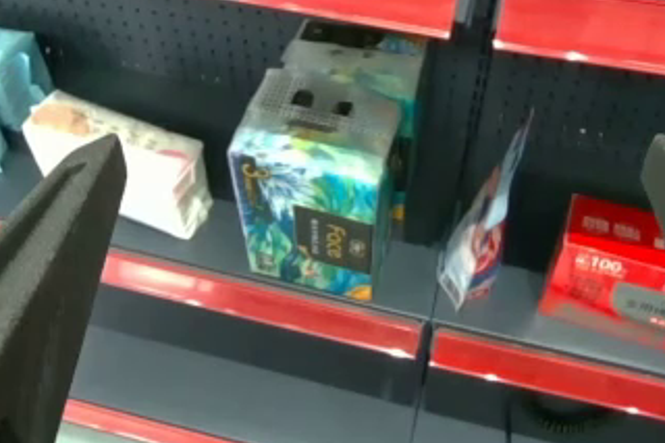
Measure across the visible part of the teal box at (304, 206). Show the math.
Actual span ≈ 20.5 cm
Endpoints: (286, 282), (336, 82)
Span in the image = √((336 - 286)² + (282 - 82)²) = 206 px
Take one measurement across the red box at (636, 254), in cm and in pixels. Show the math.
Actual span ≈ 10.3 cm
Endpoints: (624, 320), (644, 211)
Span in the image = √((644 - 624)² + (320 - 211)²) = 111 px
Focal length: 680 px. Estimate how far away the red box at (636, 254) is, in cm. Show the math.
Depth = focal length · actual span / span in the image = 680 · 10.3 / 111 = 63.1 cm
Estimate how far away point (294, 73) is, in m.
0.62
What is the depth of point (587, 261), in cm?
60.3
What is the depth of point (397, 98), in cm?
60.9
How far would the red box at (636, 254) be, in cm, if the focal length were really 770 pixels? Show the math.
Depth = focal length · actual span / span in the image = 770 · 10.3 / 111 = 71.5 cm
